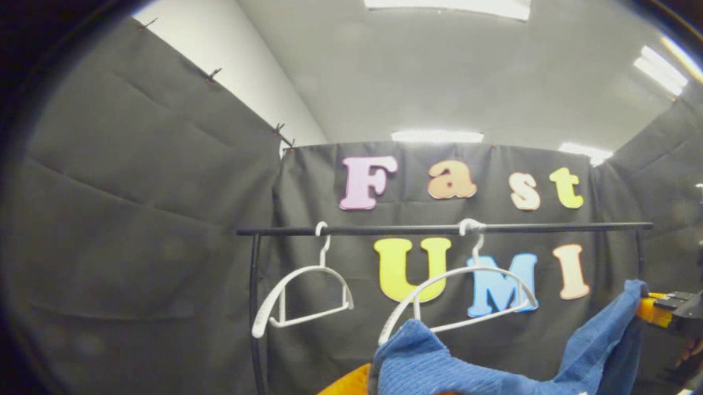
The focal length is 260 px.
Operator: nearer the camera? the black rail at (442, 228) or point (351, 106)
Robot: the black rail at (442, 228)
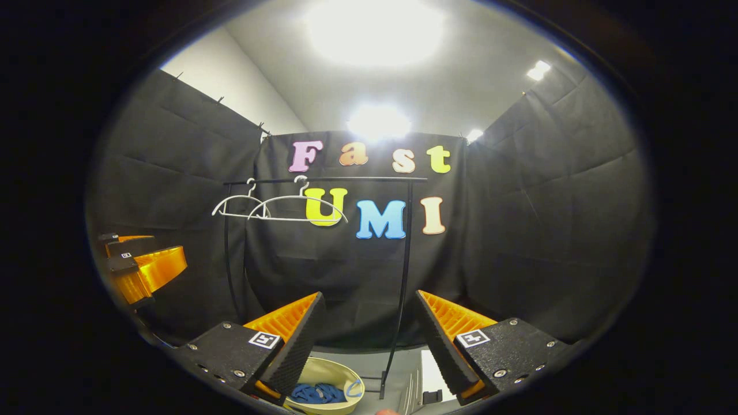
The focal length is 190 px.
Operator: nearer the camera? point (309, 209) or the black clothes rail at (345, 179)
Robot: the black clothes rail at (345, 179)
